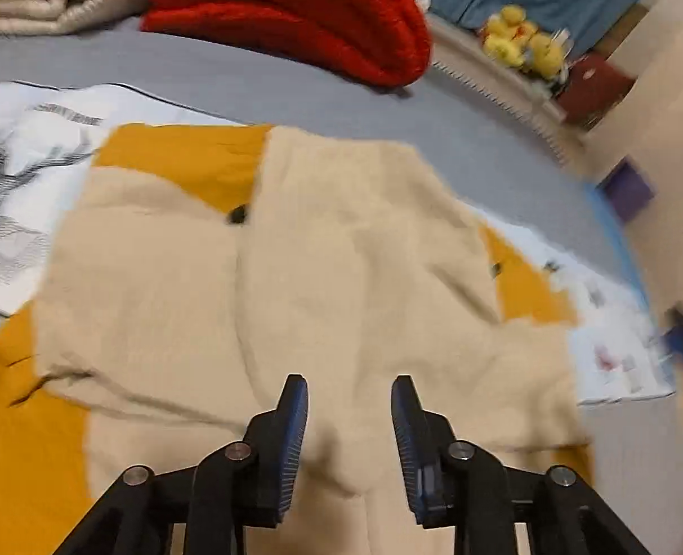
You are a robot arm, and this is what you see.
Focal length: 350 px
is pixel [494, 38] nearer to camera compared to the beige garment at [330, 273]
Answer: no
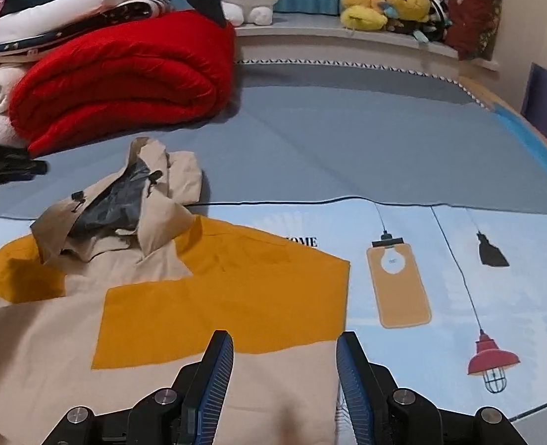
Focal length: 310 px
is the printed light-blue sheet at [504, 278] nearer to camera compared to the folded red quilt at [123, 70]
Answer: yes
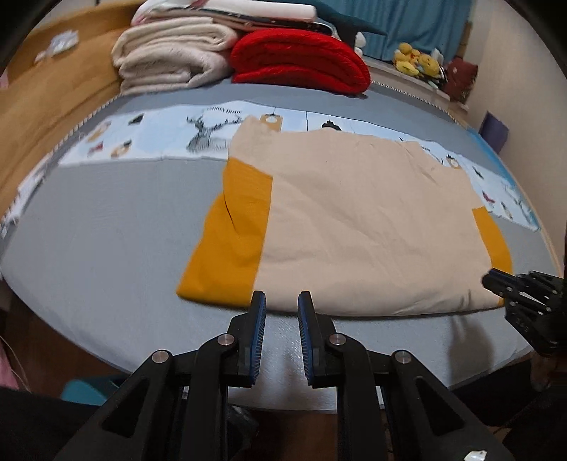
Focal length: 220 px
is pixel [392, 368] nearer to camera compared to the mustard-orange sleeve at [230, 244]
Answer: yes
